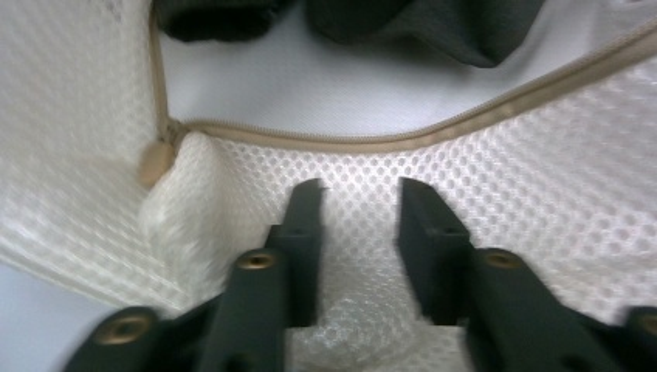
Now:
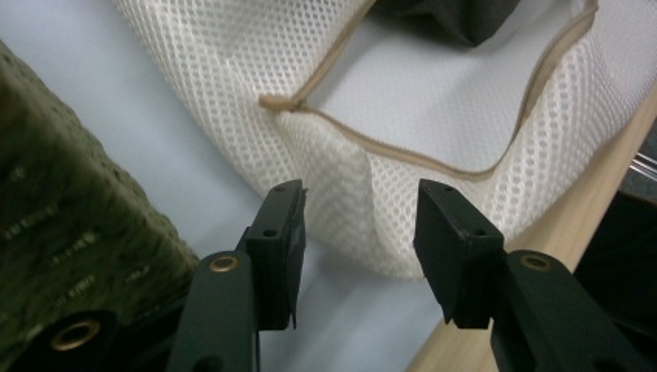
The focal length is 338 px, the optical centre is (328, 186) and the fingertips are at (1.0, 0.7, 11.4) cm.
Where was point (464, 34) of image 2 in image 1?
[474, 48]
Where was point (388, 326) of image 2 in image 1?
out of view
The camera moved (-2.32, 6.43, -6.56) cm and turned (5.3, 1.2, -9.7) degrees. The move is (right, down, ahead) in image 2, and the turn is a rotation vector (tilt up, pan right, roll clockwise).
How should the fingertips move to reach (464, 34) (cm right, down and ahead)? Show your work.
Match in image 1: (474, 48)
Lens distortion: small
Corrected for the turn = (474, 48) rotated by (-5.3, -1.2, 9.7) degrees = (479, 109)
Shift in y = 109 - 34 = 75 px
Pixels from centre = 109 - 186 = -77 px
Depth = (focal length × move down - pixels from centre × move ahead) / shift = (338 × 6.43 - (-77) × (-6.56)) / 75 = (2173.34 - 505.12) / 75 = 1668.22 / 75 = 22.2 cm
Right of the camera = (x - centre x) × depth / focal length = (464 - 328) × 22.2 / 338 = 8.9 cm
Down from the camera = (y - centre y) × depth / focal length = (34 - 186) × 22.2 / 338 = -10.0 cm
Offset = (right, down, depth) - fingertips = (8.9, -10.0, 22.2) - (1.0, 0.7, 11.4) = (7.9, -10.7, 10.8) cm
If I closed now, would that point be between the fingertips? no
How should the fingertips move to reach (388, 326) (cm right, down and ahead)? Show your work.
Match in image 1: out of view, so can't triangulate
Depth ≈ 12.5 cm
Right of the camera = (x - centre x) × depth / focal length = (388 - 328) × 12.5 / 338 = 2.2 cm
Down from the camera = (y - centre y) × depth / focal length = (326 - 186) × 12.5 / 338 = 5.2 cm
Offset = (right, down, depth) - fingertips = (2.2, 5.2, 12.5) - (1.0, 0.7, 11.4) = (1.2, 4.5, 1.1) cm
If I closed now, would that point be between the fingertips? no
